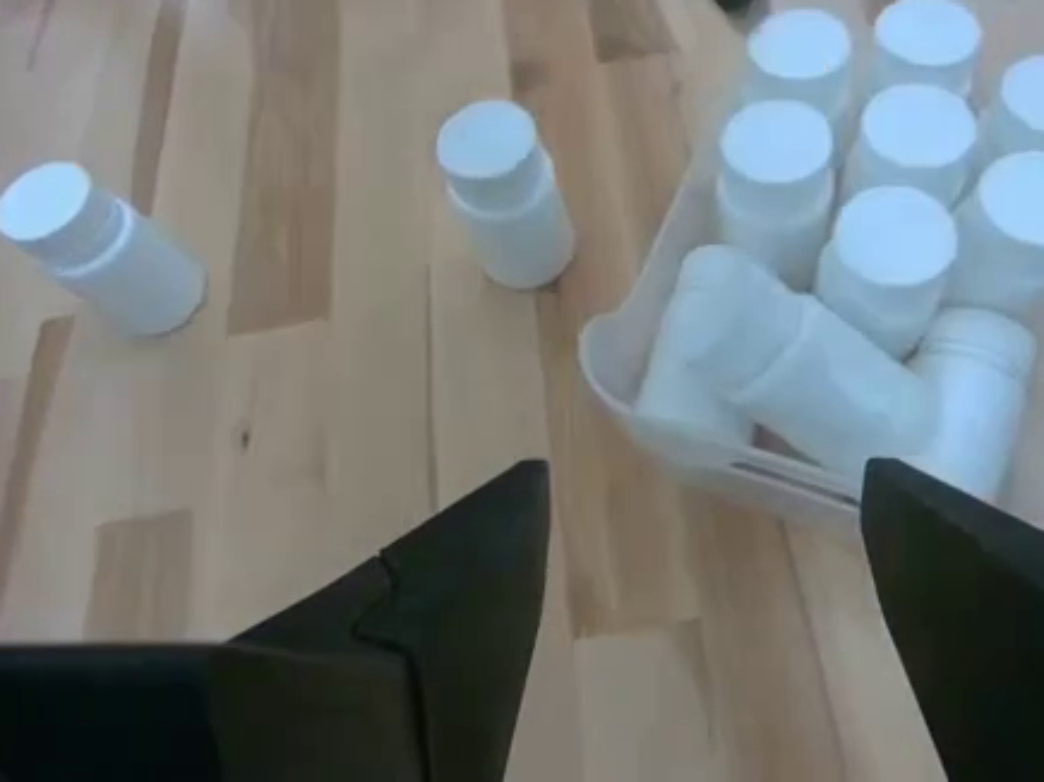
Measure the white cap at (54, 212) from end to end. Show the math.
True size ≈ 4.0 cm
Edges: (17, 178), (98, 253)
Apparent size = √((98 − 17)² + (253 − 178)²) = 110 px
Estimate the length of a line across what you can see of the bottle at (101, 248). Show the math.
True size ≈ 3.8 cm
Edges: (71, 289), (132, 209)
Apparent size = √((132 − 71)² + (289 − 209)²) = 101 px
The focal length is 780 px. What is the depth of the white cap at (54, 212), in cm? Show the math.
Depth = focal length × true size ÷ apparent size = 780 × 4.0 ÷ 110 = 28.4 cm
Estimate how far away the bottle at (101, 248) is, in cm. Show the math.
Depth = focal length × true size ÷ apparent size = 780 × 3.8 ÷ 101 = 29.3 cm
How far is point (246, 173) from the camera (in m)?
0.371
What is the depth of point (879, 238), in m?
0.232
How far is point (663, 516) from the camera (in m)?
0.277
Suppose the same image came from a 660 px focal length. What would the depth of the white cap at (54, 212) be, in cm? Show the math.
Depth = focal length × true size ÷ apparent size = 660 × 4.0 ÷ 110 = 24.0 cm
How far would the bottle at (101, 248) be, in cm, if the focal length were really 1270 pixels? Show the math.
Depth = focal length × true size ÷ apparent size = 1270 × 3.8 ÷ 101 = 47.8 cm
